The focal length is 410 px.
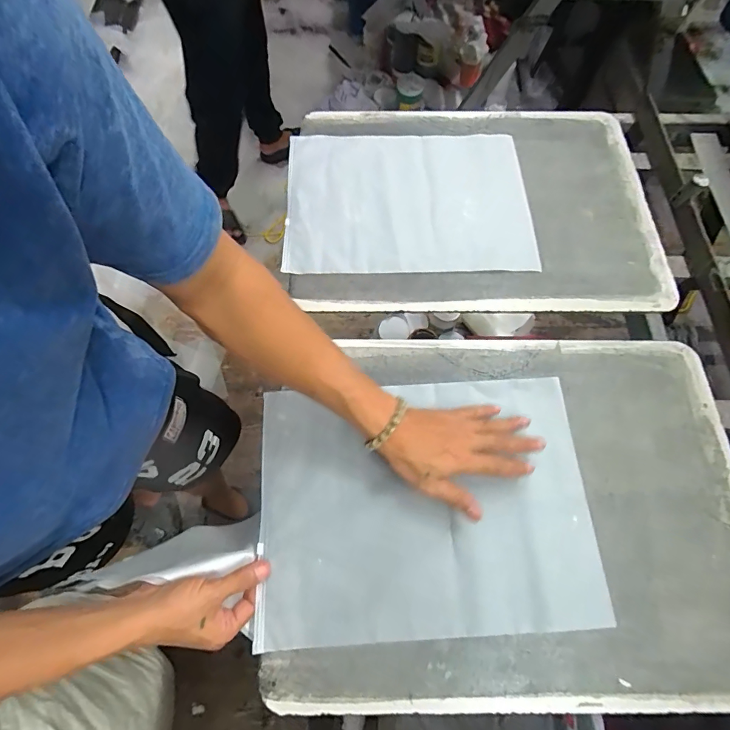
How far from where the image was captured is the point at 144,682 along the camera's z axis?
0.85m

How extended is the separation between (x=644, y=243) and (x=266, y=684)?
0.75 meters

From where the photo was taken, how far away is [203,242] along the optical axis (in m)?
0.33

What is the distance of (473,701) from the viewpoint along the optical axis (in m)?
0.41

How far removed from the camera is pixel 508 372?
53.5cm

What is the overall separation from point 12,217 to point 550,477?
51.2 centimetres

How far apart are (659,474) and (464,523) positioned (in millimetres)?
247

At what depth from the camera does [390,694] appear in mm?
410

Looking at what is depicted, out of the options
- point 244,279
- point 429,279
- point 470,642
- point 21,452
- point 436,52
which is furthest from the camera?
point 436,52

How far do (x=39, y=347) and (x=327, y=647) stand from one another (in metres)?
0.38

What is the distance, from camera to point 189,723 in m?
1.05

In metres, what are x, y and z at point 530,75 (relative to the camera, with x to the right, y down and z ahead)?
(0.728, -1.273, 1.806)

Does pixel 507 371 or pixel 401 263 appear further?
pixel 401 263

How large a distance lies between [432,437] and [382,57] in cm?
189.9

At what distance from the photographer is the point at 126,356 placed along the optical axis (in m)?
0.46

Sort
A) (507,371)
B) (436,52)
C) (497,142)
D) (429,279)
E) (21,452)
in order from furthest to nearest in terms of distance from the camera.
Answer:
(436,52)
(497,142)
(429,279)
(507,371)
(21,452)

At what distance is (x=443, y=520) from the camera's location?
0.47m

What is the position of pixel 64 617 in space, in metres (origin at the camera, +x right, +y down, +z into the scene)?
(-0.255, 0.214, 0.349)

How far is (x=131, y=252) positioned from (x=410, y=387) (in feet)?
1.14

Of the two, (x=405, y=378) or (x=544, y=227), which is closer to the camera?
(x=405, y=378)

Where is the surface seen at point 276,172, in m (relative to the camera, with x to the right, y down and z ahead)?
(-0.365, -0.789, 1.686)

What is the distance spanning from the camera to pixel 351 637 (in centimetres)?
42.4

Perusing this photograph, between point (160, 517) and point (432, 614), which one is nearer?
point (432, 614)
